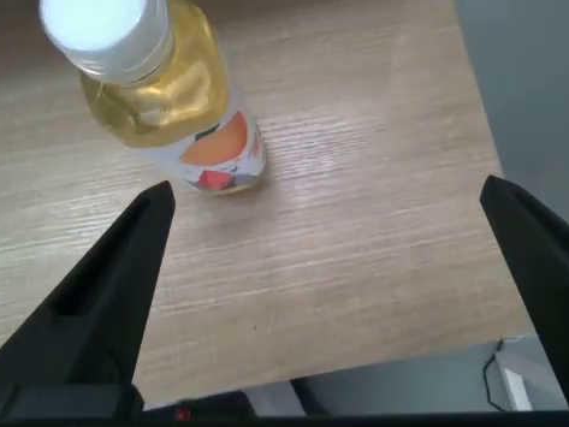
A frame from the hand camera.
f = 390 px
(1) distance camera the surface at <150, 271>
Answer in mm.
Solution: 107
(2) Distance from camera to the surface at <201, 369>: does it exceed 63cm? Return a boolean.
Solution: False
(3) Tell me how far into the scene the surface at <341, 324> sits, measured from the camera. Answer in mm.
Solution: 274
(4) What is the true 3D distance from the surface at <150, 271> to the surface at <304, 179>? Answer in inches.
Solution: 7.7
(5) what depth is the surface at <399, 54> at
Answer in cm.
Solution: 30.6
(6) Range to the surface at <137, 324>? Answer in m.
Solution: 0.097
